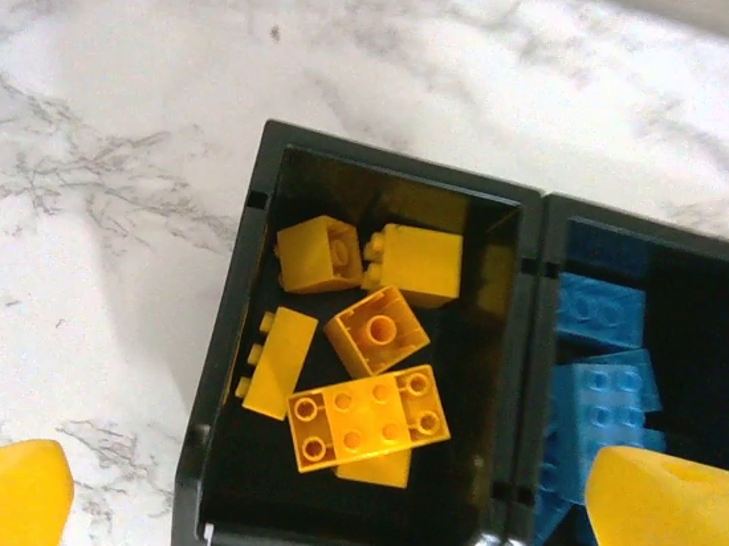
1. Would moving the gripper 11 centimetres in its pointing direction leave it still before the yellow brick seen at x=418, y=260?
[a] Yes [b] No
[a]
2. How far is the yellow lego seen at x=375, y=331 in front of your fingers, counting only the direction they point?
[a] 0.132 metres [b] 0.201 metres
[a]
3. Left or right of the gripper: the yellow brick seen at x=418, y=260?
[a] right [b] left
[a]
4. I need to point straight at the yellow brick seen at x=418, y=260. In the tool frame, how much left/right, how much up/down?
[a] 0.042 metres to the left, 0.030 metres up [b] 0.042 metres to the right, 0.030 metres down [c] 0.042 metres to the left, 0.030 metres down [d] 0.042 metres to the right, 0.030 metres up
[b]
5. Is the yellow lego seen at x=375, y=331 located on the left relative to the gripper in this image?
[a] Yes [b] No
[b]
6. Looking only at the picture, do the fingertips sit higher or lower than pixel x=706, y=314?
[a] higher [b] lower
[b]
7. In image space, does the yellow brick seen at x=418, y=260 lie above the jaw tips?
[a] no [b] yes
[b]
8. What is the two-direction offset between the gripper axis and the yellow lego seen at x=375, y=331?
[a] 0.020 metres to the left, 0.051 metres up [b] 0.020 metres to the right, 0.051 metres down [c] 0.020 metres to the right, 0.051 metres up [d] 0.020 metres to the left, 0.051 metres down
[b]
